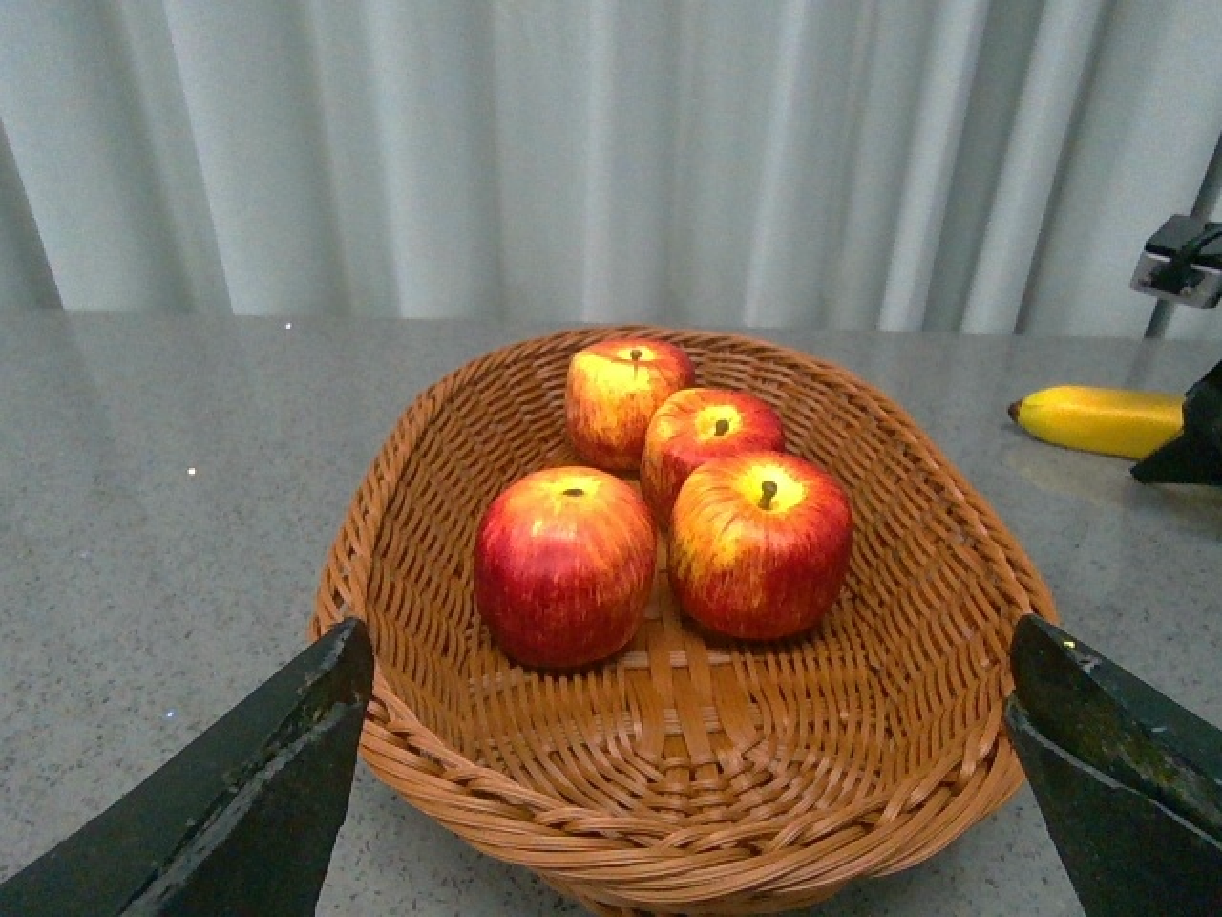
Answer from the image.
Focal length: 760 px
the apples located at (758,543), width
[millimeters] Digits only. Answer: 67
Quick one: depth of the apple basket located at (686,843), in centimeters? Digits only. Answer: 16.5
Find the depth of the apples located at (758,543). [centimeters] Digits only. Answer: 26.7
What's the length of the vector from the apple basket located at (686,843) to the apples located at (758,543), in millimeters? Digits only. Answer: 122
